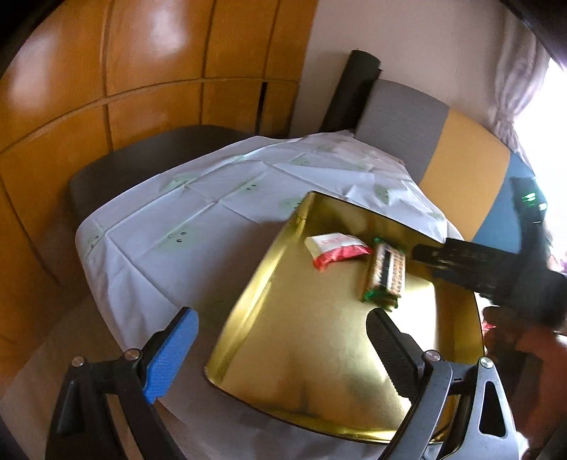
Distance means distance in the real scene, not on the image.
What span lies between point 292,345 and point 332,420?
85 millimetres

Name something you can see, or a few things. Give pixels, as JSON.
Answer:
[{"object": "glossy orange wooden wall panels", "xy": [149, 46]}]

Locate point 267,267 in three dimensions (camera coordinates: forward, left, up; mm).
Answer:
(222, 13, -20)

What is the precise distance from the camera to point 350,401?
0.16 metres

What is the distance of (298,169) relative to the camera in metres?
0.45

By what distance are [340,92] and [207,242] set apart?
1.06m

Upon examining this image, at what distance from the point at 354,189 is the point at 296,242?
221mm

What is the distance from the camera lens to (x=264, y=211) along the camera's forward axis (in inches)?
13.13

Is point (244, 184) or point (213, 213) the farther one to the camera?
point (244, 184)

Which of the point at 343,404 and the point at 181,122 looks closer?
the point at 343,404

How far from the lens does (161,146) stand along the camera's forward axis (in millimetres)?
485

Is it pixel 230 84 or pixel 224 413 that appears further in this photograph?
pixel 230 84

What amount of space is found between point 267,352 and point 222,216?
20.4cm

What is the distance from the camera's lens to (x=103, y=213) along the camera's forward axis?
10.75 inches

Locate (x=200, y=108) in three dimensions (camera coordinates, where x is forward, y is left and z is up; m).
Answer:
(0.681, 0.312, 0.546)

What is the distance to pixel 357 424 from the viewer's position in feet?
0.46

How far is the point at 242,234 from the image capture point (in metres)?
0.29

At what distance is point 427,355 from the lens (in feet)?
0.21
